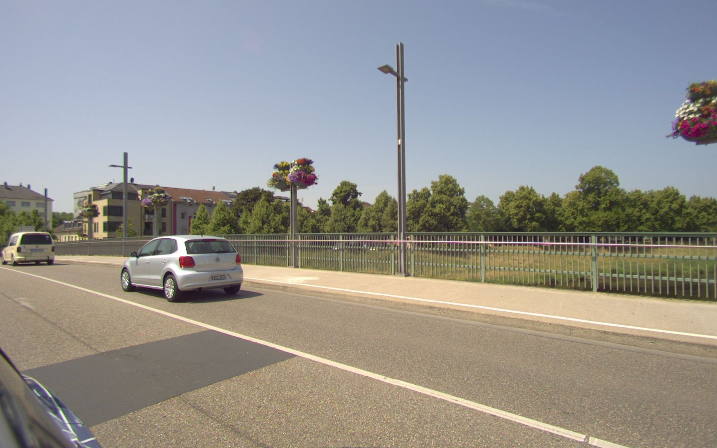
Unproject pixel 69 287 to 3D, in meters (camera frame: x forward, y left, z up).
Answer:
(10.59, 8.06, -1.78)

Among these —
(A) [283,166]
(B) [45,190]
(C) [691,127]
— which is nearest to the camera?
(C) [691,127]

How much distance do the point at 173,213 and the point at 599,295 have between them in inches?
2993

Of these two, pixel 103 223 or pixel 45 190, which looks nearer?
pixel 45 190

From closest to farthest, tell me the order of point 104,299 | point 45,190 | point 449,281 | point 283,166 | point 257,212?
point 104,299 → point 449,281 → point 283,166 → point 45,190 → point 257,212

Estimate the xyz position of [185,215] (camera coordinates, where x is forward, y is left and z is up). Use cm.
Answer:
(7429, 3346, 149)

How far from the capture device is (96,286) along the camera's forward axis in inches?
415

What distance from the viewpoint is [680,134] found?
7438 mm

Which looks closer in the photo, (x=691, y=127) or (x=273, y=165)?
(x=691, y=127)

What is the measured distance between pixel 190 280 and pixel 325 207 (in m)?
69.7

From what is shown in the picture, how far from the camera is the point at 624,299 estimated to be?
7.49 meters

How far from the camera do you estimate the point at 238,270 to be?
8.06 m

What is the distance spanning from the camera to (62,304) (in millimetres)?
7862

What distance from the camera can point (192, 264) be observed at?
7577 millimetres

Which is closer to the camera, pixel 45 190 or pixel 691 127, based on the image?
pixel 691 127

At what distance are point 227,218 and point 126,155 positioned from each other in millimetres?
30809

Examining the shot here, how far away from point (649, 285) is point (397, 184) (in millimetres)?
6436

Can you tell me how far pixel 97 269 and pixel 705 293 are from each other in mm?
21765

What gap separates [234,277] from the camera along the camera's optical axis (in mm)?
7922

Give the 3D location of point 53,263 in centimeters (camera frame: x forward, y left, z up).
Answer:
(2047, 1644, -219)

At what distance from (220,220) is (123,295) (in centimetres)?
4844

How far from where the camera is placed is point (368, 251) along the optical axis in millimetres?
11789

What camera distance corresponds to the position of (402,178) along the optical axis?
11.2 meters
